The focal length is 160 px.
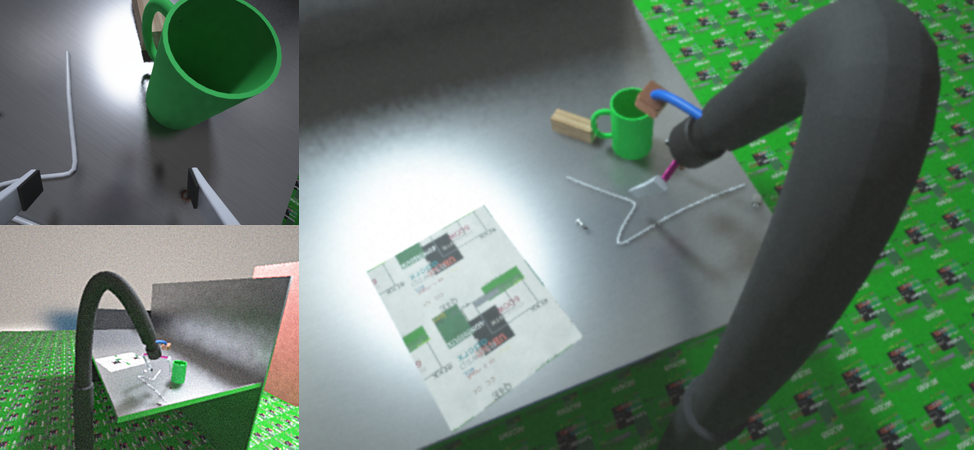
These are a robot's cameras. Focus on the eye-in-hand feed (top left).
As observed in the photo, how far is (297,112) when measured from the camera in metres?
0.214

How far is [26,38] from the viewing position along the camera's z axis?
197 millimetres

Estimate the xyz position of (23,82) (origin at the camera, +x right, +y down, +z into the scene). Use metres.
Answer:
(-0.140, -0.033, 0.183)

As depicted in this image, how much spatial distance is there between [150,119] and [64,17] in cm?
17.0

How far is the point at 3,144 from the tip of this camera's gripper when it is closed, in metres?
0.131

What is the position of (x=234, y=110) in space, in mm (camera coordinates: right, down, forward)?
(105, -3, 204)

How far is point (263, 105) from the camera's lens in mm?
211

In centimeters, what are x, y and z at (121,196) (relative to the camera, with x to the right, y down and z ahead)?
(-2.8, 8.3, 16.5)

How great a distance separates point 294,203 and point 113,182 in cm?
111.7

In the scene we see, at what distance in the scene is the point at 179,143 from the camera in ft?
0.608

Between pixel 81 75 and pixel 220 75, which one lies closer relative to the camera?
pixel 220 75

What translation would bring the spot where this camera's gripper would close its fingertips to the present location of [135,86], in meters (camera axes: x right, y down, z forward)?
(0.008, -0.078, 0.080)

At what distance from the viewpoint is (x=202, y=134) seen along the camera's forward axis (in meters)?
0.191

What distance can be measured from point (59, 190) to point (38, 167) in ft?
0.101

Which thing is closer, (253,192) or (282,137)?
(253,192)

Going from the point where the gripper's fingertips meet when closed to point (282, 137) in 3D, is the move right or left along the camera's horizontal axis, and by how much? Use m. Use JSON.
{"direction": "right", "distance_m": 0.187}

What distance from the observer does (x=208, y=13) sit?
123mm

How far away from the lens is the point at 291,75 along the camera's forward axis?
0.228 meters

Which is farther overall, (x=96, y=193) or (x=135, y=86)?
(x=135, y=86)

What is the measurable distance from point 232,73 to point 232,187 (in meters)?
0.121

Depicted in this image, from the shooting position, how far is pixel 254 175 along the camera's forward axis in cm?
18.5

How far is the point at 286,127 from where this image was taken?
20.6cm

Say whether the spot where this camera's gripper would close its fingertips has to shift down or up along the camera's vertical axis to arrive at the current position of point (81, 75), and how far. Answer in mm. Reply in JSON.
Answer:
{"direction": "up", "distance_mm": 91}

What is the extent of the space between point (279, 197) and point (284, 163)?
3.9cm

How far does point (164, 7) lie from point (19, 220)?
0.706 feet
